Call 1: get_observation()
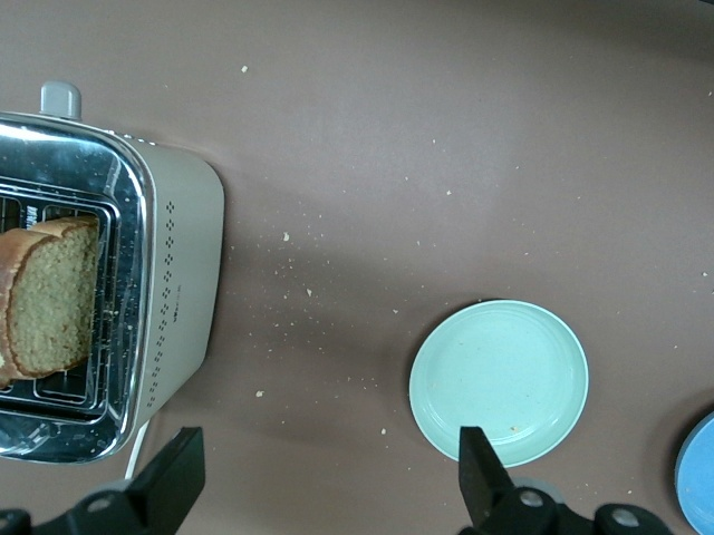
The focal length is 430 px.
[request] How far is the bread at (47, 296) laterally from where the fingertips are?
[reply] left 0.194 m
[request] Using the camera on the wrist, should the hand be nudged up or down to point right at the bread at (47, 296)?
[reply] up
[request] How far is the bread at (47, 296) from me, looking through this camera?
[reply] about 0.279 m
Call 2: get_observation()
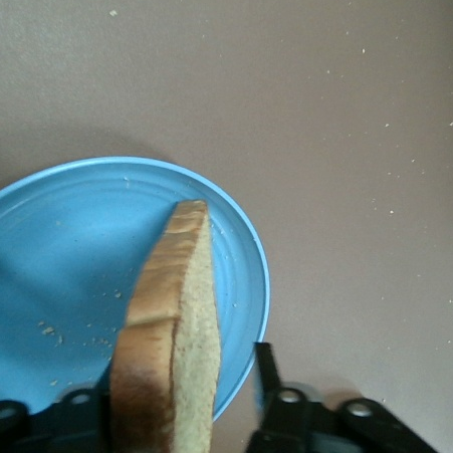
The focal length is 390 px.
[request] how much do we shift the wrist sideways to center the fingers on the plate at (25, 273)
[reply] left 0.087 m
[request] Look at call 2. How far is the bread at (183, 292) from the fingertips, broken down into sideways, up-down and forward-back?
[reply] left 0.003 m, up 0.038 m and back 0.025 m
